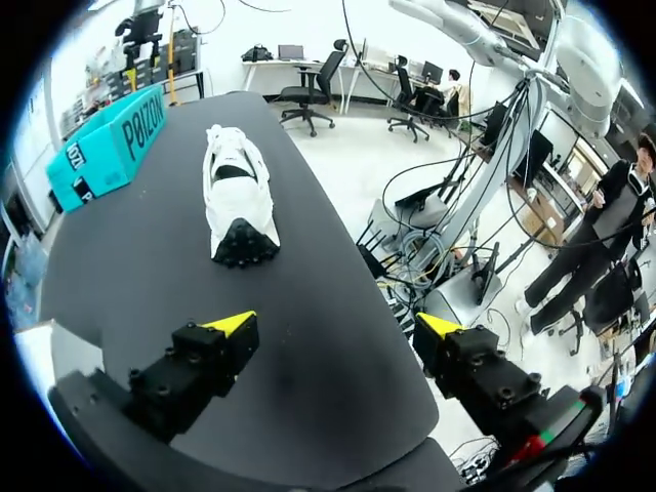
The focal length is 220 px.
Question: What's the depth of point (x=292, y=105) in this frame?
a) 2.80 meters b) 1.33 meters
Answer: a

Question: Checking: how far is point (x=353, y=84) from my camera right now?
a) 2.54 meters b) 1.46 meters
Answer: a

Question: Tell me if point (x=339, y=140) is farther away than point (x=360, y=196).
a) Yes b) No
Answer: a

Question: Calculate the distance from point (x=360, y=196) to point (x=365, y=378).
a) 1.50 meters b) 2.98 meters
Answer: a

